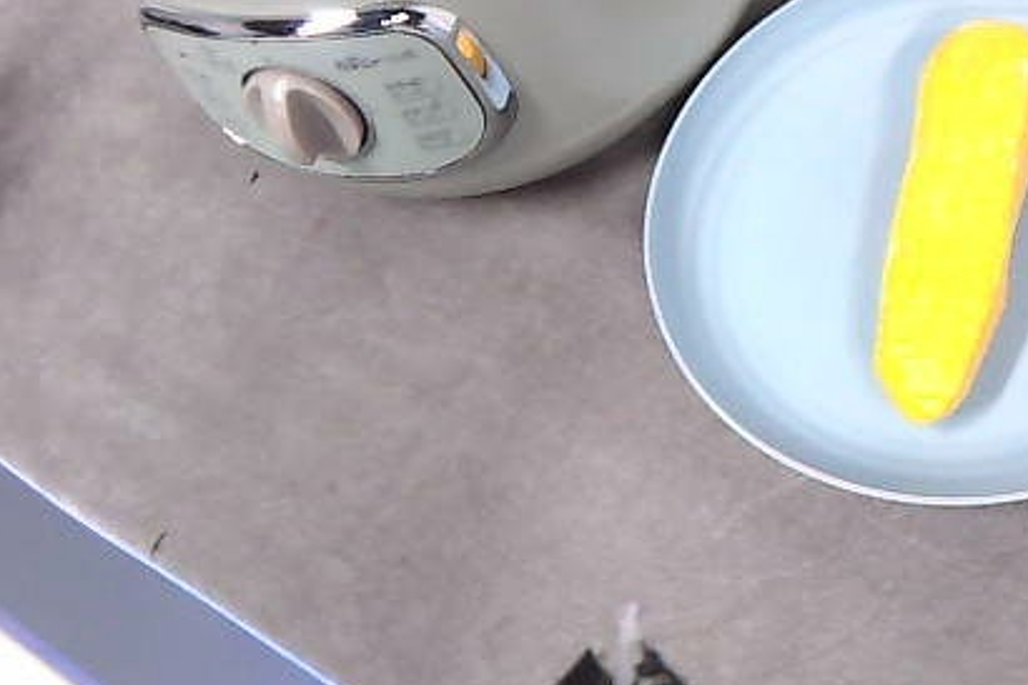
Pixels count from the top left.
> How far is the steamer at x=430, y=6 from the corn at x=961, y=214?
16.9 cm
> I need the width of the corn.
3.7 cm
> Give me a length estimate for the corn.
13.1 cm
